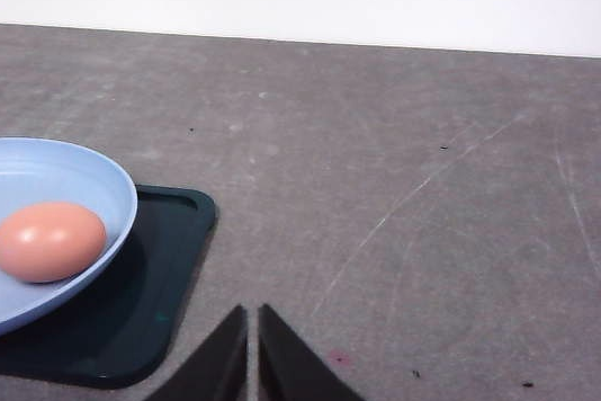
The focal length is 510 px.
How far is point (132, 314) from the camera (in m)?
0.272
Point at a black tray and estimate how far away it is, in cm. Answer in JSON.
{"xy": [107, 339], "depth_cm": 25.7}
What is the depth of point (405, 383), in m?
0.246
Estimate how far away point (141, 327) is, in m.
0.265
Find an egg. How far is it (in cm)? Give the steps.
Position in the image: (46, 241)
Edge pixels: (47, 202), (47, 281)
Span in pixels = 281 - 202 = 79 px
True span ≈ 4.3 cm
Distance from the camera = focal length * true span / span in pixels = 510 * 4.3 / 79 = 27.8 cm
